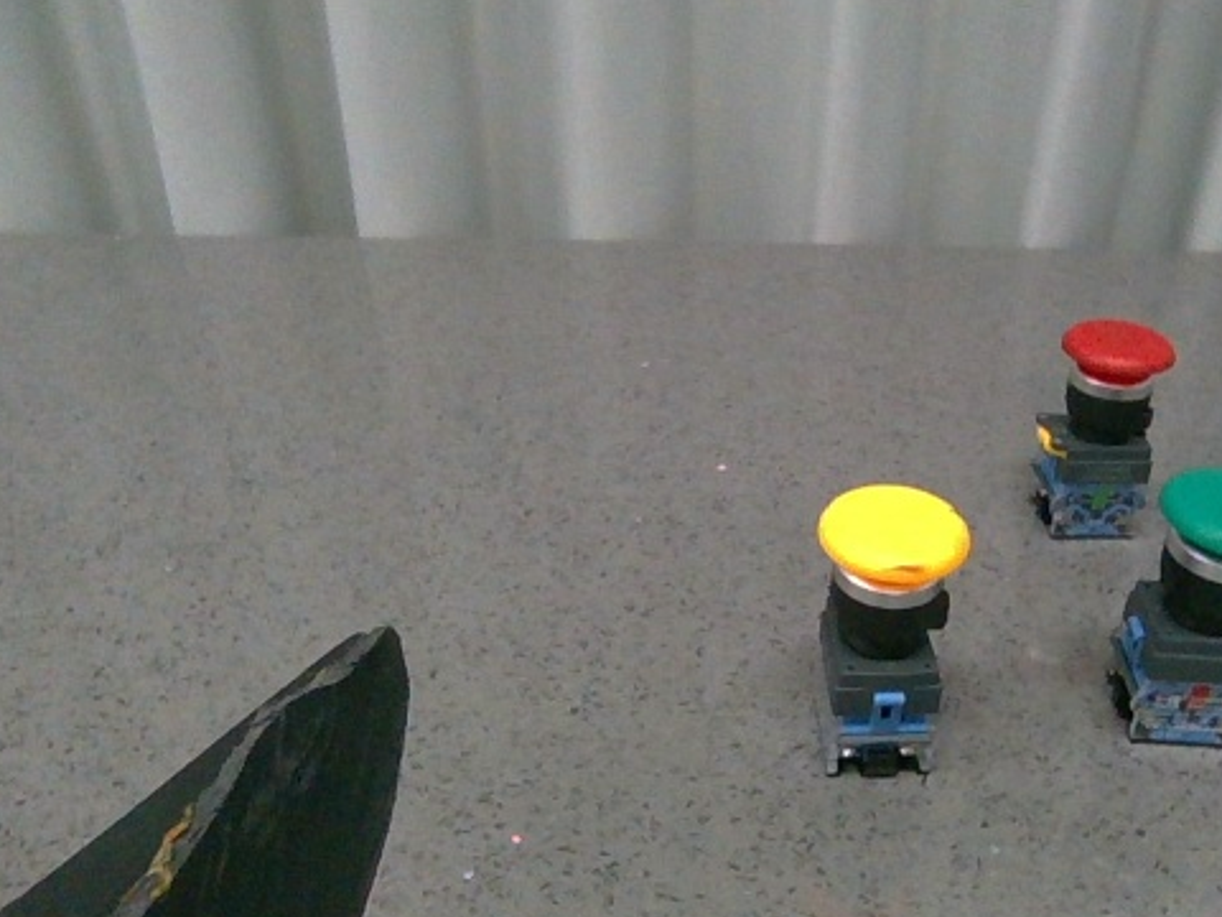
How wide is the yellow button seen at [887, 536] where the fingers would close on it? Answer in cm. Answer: 3.8
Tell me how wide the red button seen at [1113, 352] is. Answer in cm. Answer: 3.6
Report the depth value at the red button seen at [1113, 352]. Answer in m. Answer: 0.350
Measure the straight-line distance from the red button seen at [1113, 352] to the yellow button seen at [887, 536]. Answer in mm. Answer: 143
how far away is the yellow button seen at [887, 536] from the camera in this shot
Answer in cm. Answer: 25.7
